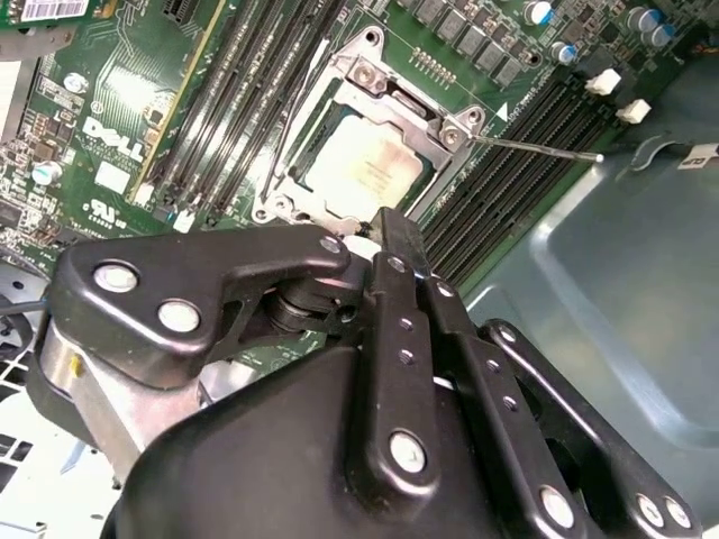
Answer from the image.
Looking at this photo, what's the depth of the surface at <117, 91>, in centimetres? 18.6 centimetres
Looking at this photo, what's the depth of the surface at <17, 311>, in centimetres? 22.4 centimetres
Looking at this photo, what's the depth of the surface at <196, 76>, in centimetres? 16.4 centimetres
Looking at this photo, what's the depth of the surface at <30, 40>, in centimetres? 13.2 centimetres
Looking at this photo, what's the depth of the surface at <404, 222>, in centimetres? 15.8 centimetres
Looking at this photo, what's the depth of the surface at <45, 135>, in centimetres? 19.4 centimetres
